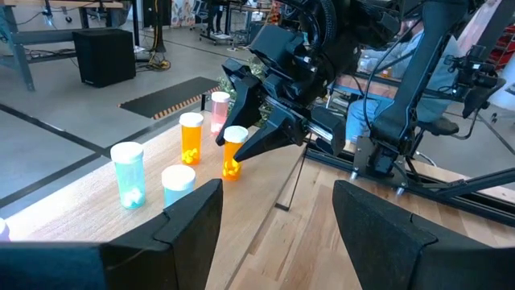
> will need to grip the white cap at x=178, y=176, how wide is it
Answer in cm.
roughly 3 centimeters
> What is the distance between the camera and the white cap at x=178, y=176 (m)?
Its depth is about 0.21 meters.
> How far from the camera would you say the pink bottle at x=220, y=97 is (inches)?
Maybe 15 inches.
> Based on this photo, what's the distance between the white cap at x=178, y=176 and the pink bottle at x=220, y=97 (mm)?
Estimated: 197 millimeters.
